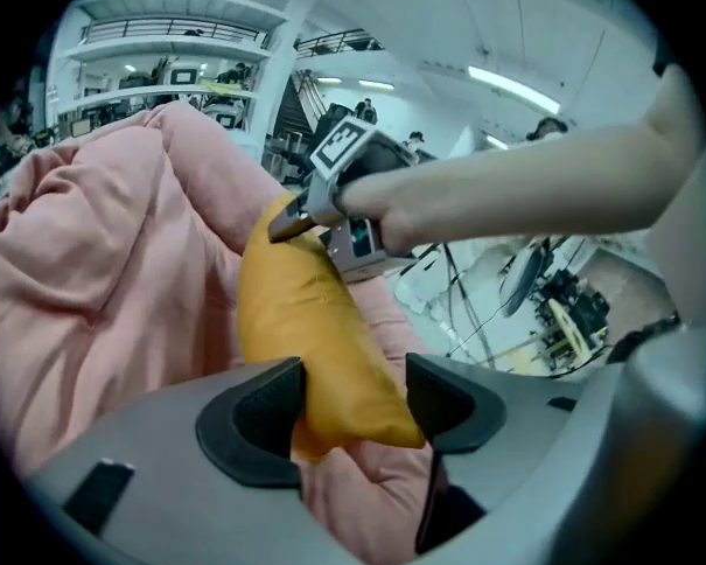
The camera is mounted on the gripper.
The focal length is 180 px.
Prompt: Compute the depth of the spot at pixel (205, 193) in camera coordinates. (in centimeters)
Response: 21.5 cm.

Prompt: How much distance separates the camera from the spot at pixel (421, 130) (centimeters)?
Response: 311.1 cm.

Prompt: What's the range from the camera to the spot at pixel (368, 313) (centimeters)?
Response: 57.0 cm.

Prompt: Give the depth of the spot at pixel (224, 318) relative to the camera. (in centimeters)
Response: 23.2 cm.

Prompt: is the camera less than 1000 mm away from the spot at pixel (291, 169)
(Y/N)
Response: N.

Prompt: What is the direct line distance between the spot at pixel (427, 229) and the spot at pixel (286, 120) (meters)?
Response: 5.147 m.

